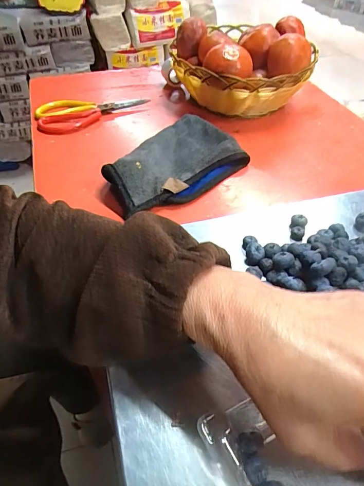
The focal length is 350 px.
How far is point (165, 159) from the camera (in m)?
0.488
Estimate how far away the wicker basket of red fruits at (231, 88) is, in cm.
63.2
